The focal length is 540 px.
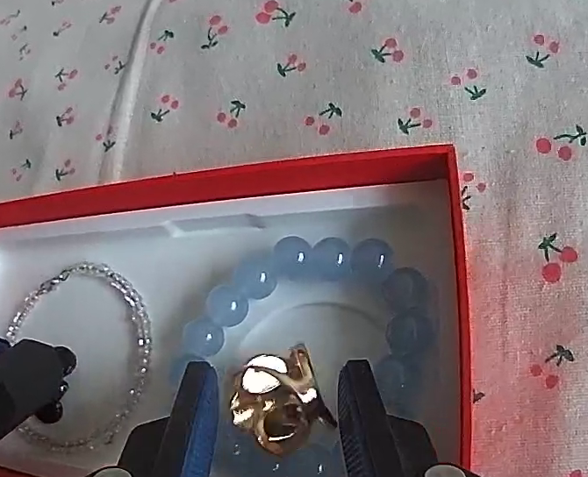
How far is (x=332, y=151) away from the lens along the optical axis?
0.201 metres

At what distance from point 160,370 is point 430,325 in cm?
7.9

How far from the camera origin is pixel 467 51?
18.9 cm

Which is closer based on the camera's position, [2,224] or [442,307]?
[442,307]

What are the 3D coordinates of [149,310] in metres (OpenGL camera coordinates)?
(-0.045, -0.023, -0.163)

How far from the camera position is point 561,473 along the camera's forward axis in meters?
0.133

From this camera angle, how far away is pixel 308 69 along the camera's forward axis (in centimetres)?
21.2

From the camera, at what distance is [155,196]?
16.0cm

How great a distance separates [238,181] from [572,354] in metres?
0.112

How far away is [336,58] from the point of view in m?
0.208

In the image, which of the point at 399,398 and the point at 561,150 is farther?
the point at 561,150

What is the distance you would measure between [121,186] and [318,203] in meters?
0.060

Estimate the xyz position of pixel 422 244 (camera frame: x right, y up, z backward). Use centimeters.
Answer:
(3.3, -0.1, -13.6)

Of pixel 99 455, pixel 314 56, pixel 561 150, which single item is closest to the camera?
pixel 99 455

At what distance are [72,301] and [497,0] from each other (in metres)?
0.197

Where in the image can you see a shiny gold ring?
[275, 397]

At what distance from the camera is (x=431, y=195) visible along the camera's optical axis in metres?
0.138

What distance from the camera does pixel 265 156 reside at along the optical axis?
21.1cm
